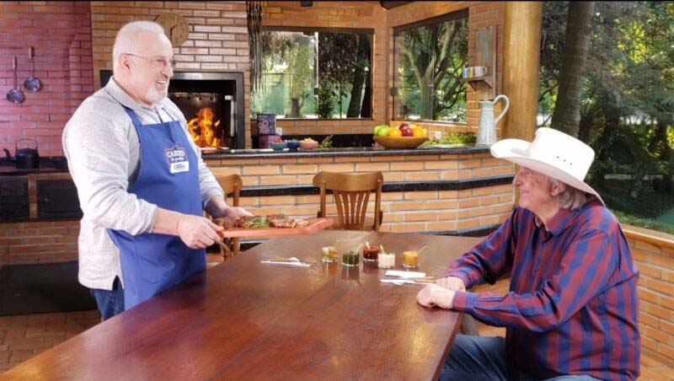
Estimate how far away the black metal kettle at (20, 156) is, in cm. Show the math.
Edge pixels: (3, 151), (38, 151)
Real span ≈ 30.0 cm
Span in pixels = 38 − 3 = 35 px
Focal length ≈ 690 px
Distance from the camera = focal length × real span / span in pixels = 690 × 30.0 / 35 = 591.4 cm
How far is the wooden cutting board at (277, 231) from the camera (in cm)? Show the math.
Edge pixels: (222, 236), (333, 223)
Real span ≈ 35.8 cm
Span in pixels = √((333 − 222)² + (236 − 223)²) = 112 px
Distance from the camera = focal length × real span / span in pixels = 690 × 35.8 / 112 = 220.6 cm
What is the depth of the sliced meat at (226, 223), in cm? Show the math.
Edge pixels: (214, 222), (236, 220)
Real span ≈ 7.4 cm
Span in pixels = √((236 − 214)² + (222 − 220)²) = 22 px
Distance from the camera = focal length × real span / span in pixels = 690 × 7.4 / 22 = 232.1 cm
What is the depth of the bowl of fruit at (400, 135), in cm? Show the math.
Edge pixels: (373, 135), (427, 135)
Real span ≈ 38.7 cm
Span in pixels = 427 − 373 = 54 px
Distance from the camera = focal length × real span / span in pixels = 690 × 38.7 / 54 = 494.5 cm
